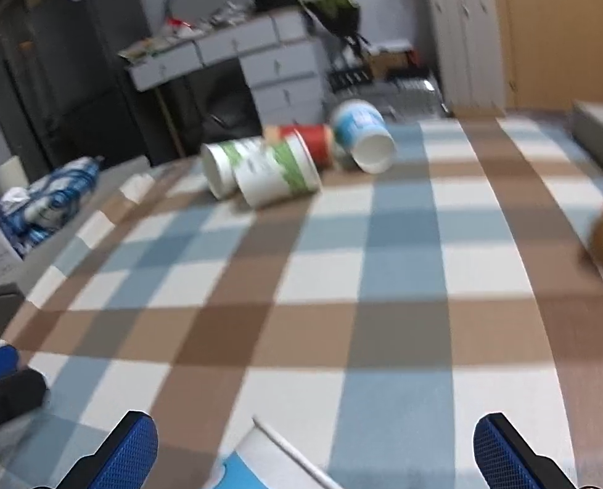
Operator: Is the spot at column 554, row 98 less than 400 centimetres from the camera? Yes or no?
Robot: Yes
Operator: Is the spot at column 52, row 404 less than 10 centimetres from the camera? Yes or no?
Robot: No
Operator: Is the spot at column 573, row 61 less than 100 centimetres from the camera? Yes or no?
Robot: No
Operator: Is the spot at column 355, row 244 less than 14 centimetres from the camera? Yes or no?
Robot: No
